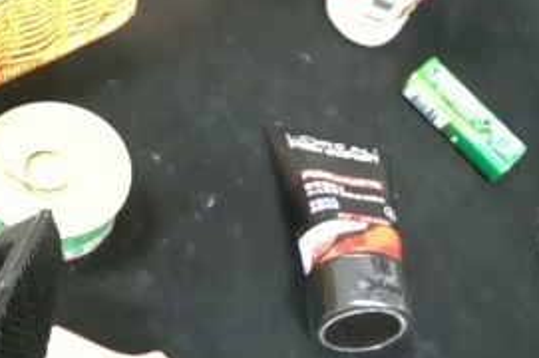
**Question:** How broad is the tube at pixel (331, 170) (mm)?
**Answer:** 50 millimetres

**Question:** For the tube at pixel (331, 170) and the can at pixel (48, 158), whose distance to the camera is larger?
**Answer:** the tube

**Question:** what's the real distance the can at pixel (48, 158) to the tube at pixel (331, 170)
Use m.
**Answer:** 0.142 metres

